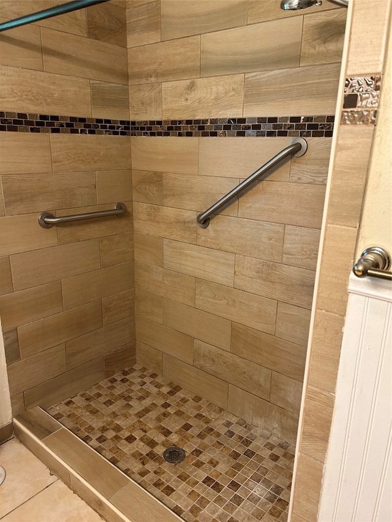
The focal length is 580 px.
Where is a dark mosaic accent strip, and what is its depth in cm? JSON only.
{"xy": [361, 100], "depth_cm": 187.5}
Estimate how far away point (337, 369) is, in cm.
206.6
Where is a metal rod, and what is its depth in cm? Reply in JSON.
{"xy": [289, 151], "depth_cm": 265.2}
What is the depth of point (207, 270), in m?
3.191
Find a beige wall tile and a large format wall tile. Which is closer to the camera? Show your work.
Beige wall tile: at (350, 175), depth: about 192.8 cm
Large format wall tile: at (253, 55), depth: about 274.5 cm
Depths: 192.8 < 274.5
Closer to the camera: beige wall tile
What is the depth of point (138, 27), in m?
3.193
